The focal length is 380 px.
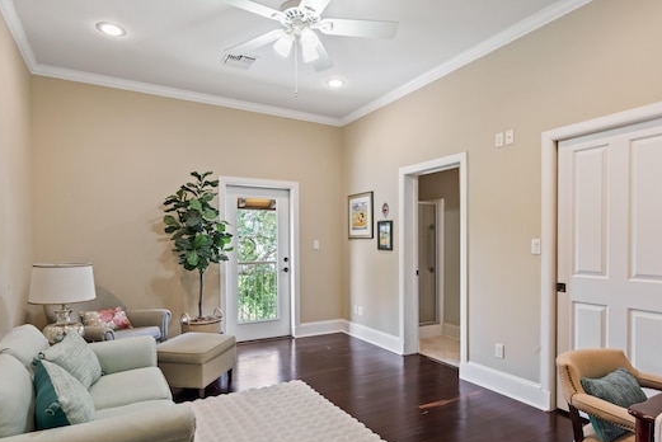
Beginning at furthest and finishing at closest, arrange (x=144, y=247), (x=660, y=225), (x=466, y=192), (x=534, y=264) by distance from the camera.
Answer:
(x=144, y=247)
(x=466, y=192)
(x=534, y=264)
(x=660, y=225)

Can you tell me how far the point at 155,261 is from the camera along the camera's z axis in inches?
171

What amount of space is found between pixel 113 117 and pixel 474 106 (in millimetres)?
3742

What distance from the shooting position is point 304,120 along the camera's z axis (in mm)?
5331

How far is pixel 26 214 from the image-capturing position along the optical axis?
139 inches

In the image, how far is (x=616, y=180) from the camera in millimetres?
2505

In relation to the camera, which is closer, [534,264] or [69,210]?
[534,264]

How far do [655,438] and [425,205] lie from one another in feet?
14.6

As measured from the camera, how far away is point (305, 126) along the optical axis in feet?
17.5

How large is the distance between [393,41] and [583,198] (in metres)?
1.99

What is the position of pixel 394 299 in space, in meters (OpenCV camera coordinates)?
(0.76, 0.93, 4.51)

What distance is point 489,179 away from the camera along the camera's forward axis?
336cm

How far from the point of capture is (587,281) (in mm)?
2655

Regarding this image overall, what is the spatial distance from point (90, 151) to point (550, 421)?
4.86 metres

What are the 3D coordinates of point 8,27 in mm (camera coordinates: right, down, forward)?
(-2435, -1461, 2969)

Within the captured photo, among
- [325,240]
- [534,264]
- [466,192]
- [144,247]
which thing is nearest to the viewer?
[534,264]

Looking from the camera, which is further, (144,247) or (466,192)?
(144,247)

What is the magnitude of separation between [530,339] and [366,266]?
2.35 m

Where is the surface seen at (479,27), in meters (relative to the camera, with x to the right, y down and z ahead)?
(1.21, -1.57, 3.11)

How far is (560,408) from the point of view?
280cm

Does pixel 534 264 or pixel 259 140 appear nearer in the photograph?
pixel 534 264

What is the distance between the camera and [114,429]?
144cm

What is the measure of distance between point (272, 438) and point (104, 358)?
1.27 meters
